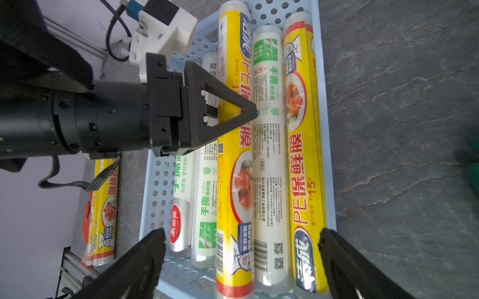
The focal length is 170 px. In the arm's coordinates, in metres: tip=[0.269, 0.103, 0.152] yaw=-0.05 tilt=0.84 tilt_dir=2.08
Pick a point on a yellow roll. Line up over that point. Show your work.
Yellow roll: pixel (234, 181)
Where the gripper would land: (290, 215)
Error right in the image ≈ -0.043 m
Error up in the image ≈ 0.034 m
Image right, in the arm's axes = (cos(yaw), sin(yaw)) = (cos(-0.05), sin(-0.05)) = (0.999, -0.050)
Image up, in the arm's axes = (-sin(yaw), cos(yaw)) = (0.050, 0.999)
Move = error right × image right + error up × image up = -0.043 × (0.999, -0.050) + 0.034 × (0.050, 0.999) = (-0.041, 0.036) m
Target = tip + move = (0.269, 0.103) + (-0.041, 0.036) = (0.228, 0.139) m
Distance to move = √((-0.041)² + 0.036²) = 0.055 m
Lined up to begin with (within 0.02 m)? 0.055 ≥ 0.02, so no
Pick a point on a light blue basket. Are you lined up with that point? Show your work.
Light blue basket: pixel (324, 129)
Where the gripper would land: (290, 215)
Error right in the image ≈ 0.044 m
Error up in the image ≈ 0.071 m
Image right, in the arm's axes = (cos(yaw), sin(yaw)) = (cos(-0.05), sin(-0.05)) = (0.999, -0.050)
Image up, in the arm's axes = (-sin(yaw), cos(yaw)) = (0.050, 0.999)
Move = error right × image right + error up × image up = 0.044 × (0.999, -0.050) + 0.071 × (0.050, 0.999) = (0.048, 0.069) m
Target = tip + move = (0.269, 0.103) + (0.048, 0.069) = (0.317, 0.172) m
Distance to move = √(0.048² + 0.069²) = 0.084 m
Lined up (within 0.02 m)? 0.084 ≥ 0.02, so no
